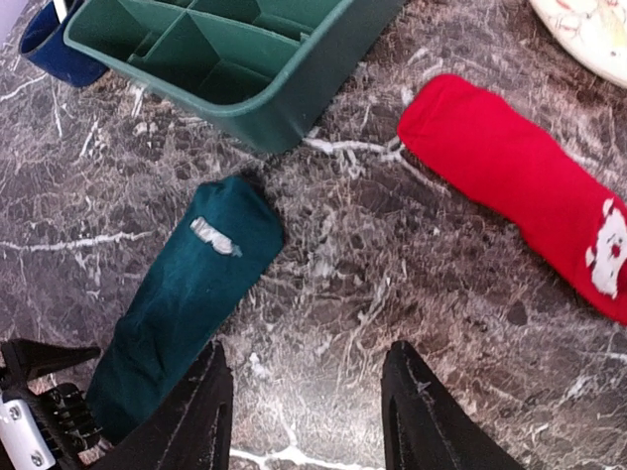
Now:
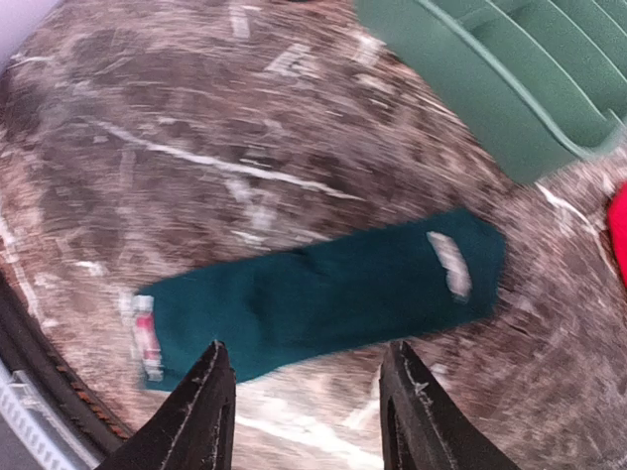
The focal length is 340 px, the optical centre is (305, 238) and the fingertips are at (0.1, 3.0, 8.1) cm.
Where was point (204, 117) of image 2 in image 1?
[54, 212]
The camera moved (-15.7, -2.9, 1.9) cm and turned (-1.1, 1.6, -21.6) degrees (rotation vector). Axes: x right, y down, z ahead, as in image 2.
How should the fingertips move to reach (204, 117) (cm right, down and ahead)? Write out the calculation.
Same point in image 1: (54, 212)
Lens distortion: too large to triangulate
Depth ≈ 26.0 cm
Right of the camera ≈ -8.3 cm
Down from the camera ≈ -10.0 cm
From the fingertips = (right, down, depth) − fingertips = (-8.3, -10.0, 26.0) − (0.1, 3.0, 8.1) = (-8.4, -13.0, 17.9) cm
Would closing now pinch that exact spot? no
